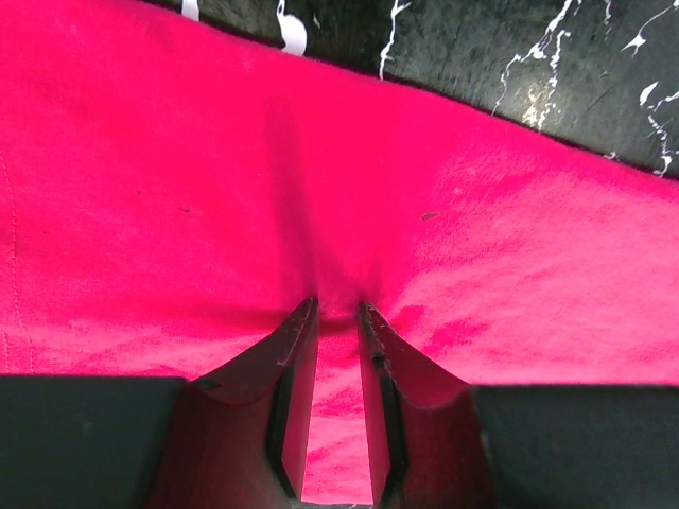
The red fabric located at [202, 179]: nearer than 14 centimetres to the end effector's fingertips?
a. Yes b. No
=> a.
